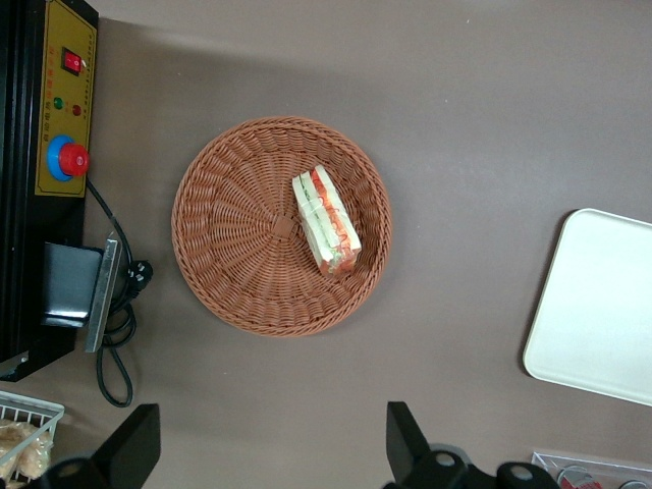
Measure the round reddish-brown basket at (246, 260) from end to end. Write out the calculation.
True size: about 28.8 cm
Edges: (281, 117), (281, 335)
Size in pixels = 335 - 117 = 218 px
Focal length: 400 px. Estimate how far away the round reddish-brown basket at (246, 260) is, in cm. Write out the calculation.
Depth = focal length * true size / size in pixels = 400 * 28.8 / 218 = 52.8 cm
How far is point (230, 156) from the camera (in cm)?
53.6
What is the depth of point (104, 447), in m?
0.11
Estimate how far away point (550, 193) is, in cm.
57.3
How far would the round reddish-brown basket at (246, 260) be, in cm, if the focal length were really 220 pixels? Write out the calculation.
Depth = focal length * true size / size in pixels = 220 * 28.8 / 218 = 29.1 cm
